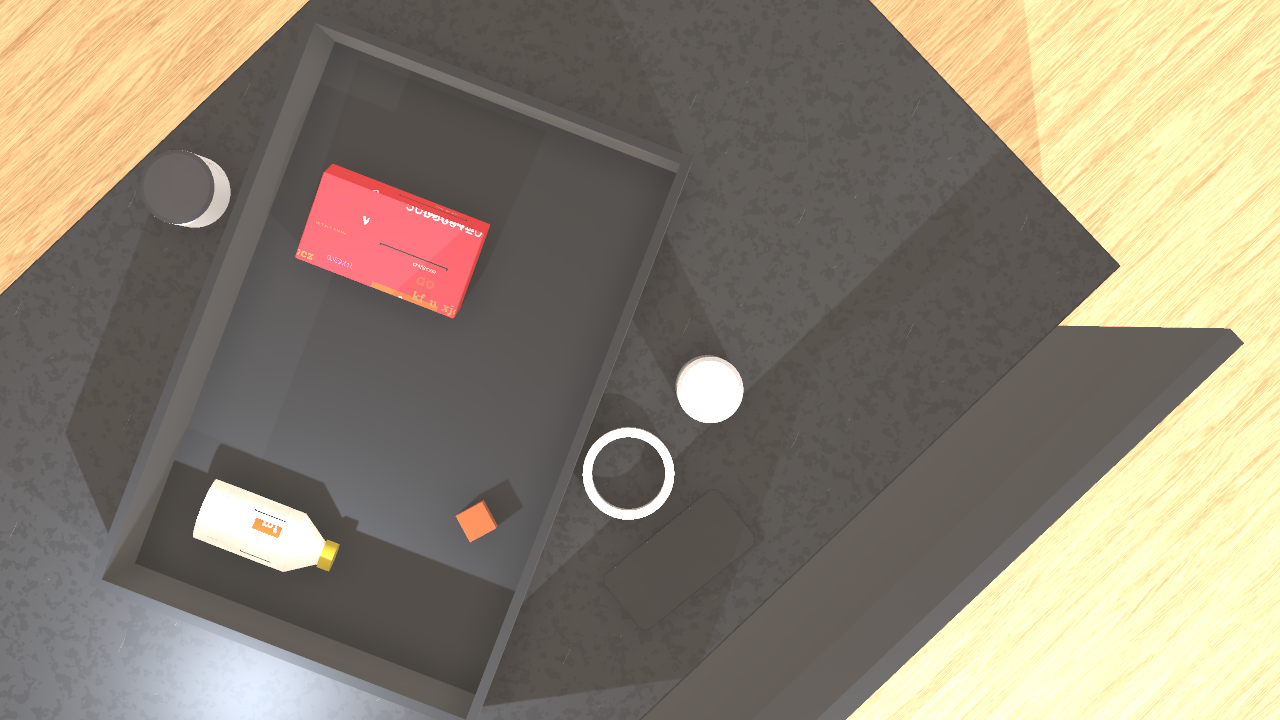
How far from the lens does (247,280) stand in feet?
8.865

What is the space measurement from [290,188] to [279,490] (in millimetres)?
313

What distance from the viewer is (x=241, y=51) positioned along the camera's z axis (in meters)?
3.648

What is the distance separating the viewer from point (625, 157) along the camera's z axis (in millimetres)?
2700

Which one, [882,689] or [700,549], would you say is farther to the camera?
[882,689]

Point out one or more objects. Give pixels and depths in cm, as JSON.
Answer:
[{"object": "can", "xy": [185, 189], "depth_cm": 259.4}]

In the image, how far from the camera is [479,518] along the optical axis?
8.777 ft

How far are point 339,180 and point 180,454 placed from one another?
13.23 inches

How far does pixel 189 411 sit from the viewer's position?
268.1 cm

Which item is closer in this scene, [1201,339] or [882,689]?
[1201,339]

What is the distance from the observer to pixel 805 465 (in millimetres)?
2708

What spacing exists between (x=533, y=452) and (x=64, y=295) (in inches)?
20.21

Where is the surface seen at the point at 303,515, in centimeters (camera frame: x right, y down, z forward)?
(-34.4, 15.9, 266.5)

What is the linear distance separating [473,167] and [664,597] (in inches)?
19.20

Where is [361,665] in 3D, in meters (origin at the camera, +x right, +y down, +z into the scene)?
(-0.280, 0.307, 2.620)

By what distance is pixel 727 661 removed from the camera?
3.391 meters

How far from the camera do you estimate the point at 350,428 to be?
106.48 inches
